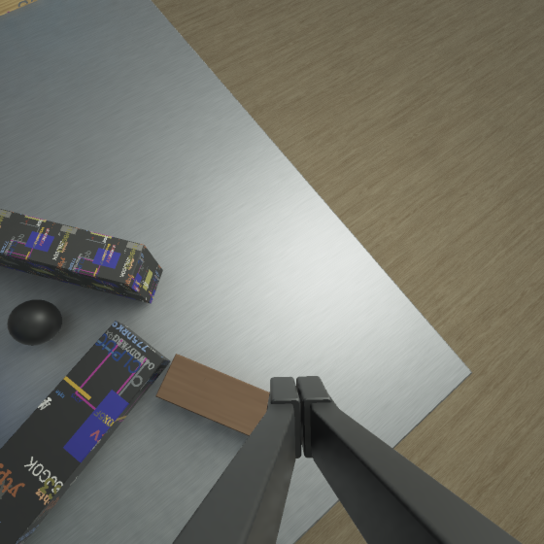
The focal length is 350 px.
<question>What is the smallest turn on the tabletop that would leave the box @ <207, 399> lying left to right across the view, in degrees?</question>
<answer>22°</answer>
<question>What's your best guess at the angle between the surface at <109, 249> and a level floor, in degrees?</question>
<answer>0°</answer>
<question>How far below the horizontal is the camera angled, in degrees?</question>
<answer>72°</answer>
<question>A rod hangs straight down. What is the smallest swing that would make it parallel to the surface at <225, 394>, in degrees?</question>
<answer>90°</answer>
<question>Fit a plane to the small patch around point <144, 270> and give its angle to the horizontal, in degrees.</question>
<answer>90°</answer>
